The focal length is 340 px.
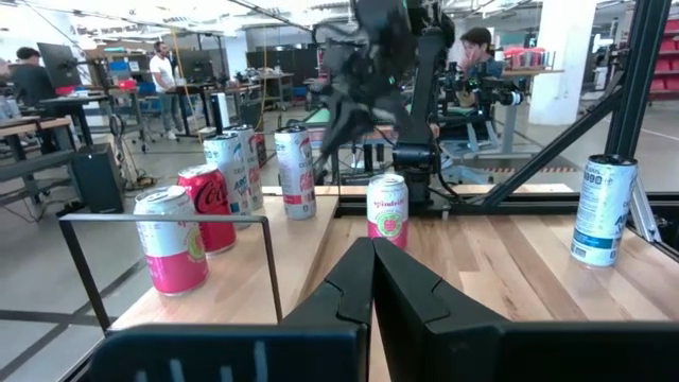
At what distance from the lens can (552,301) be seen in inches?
17.15

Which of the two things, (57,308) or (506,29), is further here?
(506,29)

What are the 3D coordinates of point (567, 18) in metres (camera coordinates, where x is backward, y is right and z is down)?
(-3.602, 2.387, -1.858)

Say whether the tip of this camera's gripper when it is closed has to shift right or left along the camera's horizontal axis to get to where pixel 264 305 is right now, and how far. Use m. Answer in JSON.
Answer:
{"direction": "left", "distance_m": 0.098}

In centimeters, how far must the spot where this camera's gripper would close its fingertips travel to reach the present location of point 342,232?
54.4

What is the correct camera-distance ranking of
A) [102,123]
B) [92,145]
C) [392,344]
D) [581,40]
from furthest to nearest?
[102,123]
[581,40]
[92,145]
[392,344]

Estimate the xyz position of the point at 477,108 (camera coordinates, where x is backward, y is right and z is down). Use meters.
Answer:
(-1.810, 0.719, -0.450)

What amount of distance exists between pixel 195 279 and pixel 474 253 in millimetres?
419

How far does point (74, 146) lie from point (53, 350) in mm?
2523

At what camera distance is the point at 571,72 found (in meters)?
3.77

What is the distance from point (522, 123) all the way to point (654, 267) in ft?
14.06

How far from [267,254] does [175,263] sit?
16.9cm

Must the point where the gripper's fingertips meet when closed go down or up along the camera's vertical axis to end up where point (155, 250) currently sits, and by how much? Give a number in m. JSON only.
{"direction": "down", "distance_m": 0.047}

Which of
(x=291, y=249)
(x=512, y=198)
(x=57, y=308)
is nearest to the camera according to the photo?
(x=291, y=249)

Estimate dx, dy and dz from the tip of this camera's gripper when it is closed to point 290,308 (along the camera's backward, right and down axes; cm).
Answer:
(-27.9, -6.9, 11.1)

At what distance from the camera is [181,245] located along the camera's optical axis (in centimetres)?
40.3

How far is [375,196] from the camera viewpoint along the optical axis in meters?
0.53

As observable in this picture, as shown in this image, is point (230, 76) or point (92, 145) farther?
point (230, 76)

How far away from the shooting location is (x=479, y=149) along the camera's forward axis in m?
2.70

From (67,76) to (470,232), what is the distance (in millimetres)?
4592

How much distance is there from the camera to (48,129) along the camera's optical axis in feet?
10.52

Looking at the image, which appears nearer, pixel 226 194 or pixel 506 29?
pixel 226 194

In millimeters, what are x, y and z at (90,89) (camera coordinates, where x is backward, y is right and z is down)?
(-4098, -3028, -1256)

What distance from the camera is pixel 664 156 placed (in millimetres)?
3279

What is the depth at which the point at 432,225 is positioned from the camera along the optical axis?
661 millimetres

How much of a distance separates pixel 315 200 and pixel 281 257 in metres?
0.17

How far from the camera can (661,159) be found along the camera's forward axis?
318.7cm
